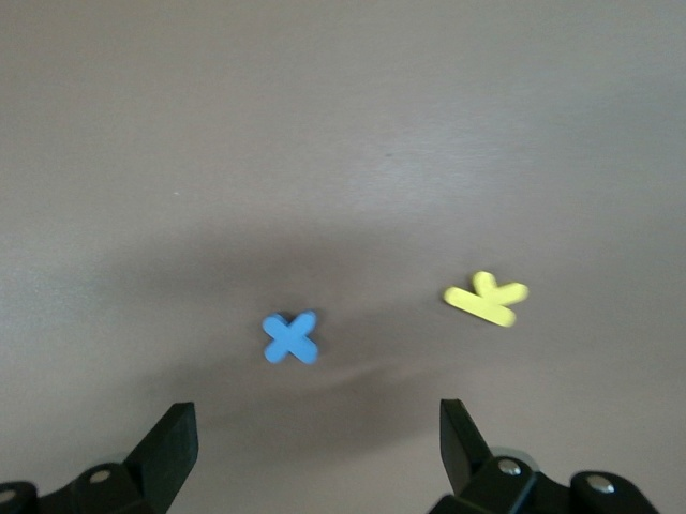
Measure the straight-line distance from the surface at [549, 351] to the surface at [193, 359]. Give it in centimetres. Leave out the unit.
17
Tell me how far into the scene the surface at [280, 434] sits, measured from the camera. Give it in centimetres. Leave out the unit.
21
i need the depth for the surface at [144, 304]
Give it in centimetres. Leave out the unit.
20
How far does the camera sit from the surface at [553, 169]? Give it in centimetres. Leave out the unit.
20
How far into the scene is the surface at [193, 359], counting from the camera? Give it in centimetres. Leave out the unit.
20
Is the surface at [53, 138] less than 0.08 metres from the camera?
No
